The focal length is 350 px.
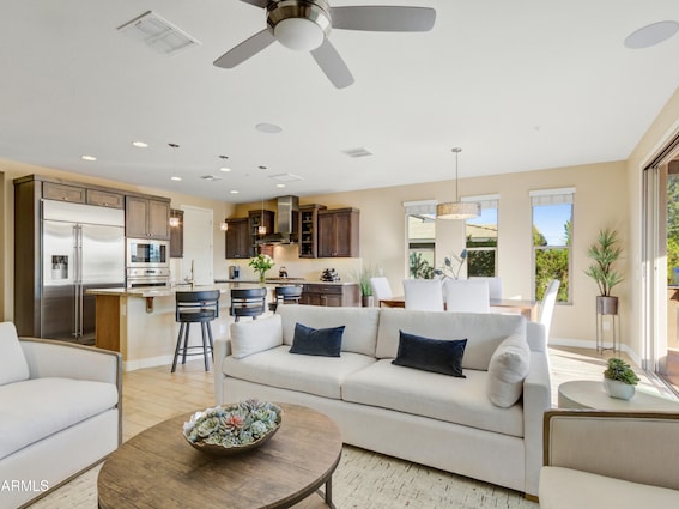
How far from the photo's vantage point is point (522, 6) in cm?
205

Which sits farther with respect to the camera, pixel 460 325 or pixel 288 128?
pixel 288 128

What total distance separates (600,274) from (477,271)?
178cm

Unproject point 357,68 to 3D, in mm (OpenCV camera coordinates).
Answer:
(141, -1444, 2752)

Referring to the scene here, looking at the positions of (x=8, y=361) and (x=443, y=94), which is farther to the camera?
(x=443, y=94)

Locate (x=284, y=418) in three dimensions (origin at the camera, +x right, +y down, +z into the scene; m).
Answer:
(-0.28, 0.85, 1.84)

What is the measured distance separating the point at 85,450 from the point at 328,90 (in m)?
3.11

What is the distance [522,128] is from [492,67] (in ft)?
4.94

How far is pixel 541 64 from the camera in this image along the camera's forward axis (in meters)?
2.64

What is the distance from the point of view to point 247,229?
856 centimetres

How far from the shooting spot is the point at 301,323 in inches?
128

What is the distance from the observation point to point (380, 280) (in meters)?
5.37

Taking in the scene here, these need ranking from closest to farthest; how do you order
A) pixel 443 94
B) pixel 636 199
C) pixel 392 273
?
pixel 443 94 < pixel 636 199 < pixel 392 273

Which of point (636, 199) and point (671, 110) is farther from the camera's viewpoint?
point (636, 199)

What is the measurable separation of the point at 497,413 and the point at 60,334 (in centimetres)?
603

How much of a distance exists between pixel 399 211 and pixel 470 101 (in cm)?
373

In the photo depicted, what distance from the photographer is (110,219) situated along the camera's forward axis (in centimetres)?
601

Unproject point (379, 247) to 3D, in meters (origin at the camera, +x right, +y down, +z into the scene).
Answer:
(0.80, -0.14, 7.15)

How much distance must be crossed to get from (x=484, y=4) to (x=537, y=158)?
11.8ft

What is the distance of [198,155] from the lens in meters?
5.02

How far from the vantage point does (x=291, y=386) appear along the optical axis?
2.65m

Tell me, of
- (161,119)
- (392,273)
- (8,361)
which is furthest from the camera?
(392,273)

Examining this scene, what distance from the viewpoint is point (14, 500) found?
1.77 meters
